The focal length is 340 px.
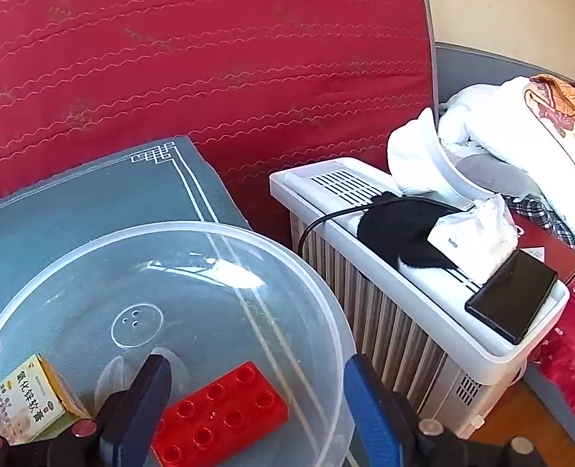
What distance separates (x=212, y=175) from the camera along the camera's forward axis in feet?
1.282

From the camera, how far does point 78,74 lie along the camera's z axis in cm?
49.7

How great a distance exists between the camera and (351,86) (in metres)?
0.776

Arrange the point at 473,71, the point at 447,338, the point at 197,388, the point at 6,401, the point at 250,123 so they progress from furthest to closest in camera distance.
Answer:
1. the point at 473,71
2. the point at 250,123
3. the point at 447,338
4. the point at 197,388
5. the point at 6,401

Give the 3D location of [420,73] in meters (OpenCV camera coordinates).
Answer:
(0.395, -0.476, 0.864)

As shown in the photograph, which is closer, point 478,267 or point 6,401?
point 6,401

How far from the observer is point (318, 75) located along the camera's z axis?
0.728 metres

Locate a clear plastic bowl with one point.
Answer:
(54, 282)

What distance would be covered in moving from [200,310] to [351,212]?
1.133 ft

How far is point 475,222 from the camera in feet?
1.179

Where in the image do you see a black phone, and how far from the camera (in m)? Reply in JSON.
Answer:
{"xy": [512, 293], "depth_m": 0.328}

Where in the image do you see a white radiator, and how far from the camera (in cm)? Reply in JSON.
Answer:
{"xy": [401, 293], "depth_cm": 39.3}

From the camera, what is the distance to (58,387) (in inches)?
4.67

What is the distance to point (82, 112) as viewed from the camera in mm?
527

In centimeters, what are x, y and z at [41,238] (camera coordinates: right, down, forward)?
(-28.2, -0.2, 31.8)

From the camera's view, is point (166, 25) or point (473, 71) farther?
point (473, 71)

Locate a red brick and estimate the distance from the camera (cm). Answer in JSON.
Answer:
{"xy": [221, 412], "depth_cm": 13.3}

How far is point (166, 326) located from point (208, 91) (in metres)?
0.561

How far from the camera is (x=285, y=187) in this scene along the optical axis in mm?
632

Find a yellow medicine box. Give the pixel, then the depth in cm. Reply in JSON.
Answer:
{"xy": [28, 401], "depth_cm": 10.8}

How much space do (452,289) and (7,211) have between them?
64.0 cm

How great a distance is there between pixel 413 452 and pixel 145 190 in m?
0.397
